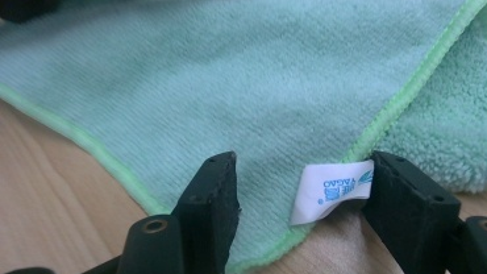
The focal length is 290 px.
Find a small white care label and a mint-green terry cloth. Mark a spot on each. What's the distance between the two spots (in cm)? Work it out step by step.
Small white care label: at (333, 183), depth ≈ 9.5 cm
Mint-green terry cloth: at (296, 82), depth ≈ 12.2 cm
Gap in the image plane ≈ 4.2 cm
Depth gap = 12.2 - 9.5 = 2.7 cm
Distance = √(gap in the image plane² + depth gap²) = √(4.2² + 2.7²) = 5.0 cm
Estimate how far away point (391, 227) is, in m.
0.080
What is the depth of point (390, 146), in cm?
10.3
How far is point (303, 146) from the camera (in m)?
0.106
